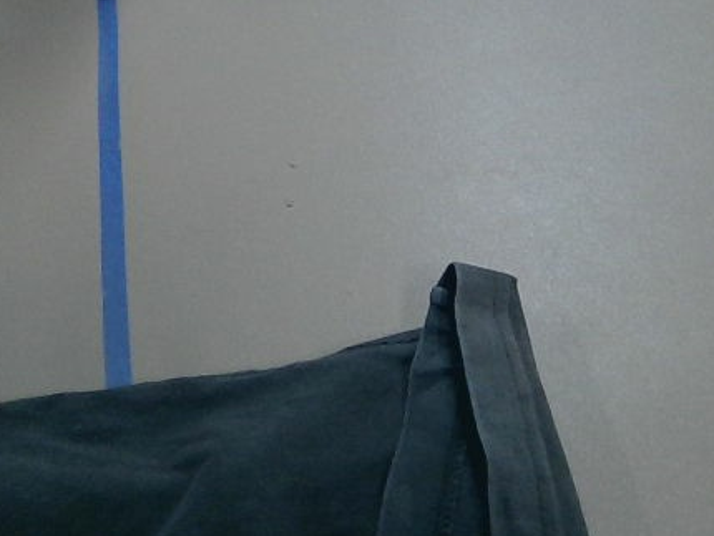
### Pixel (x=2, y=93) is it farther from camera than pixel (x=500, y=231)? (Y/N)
Y

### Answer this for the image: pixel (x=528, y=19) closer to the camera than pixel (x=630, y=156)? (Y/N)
N

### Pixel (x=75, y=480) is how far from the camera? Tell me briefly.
Roughly 25.0cm from the viewpoint.

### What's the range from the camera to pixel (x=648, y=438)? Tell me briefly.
25.2cm or so.

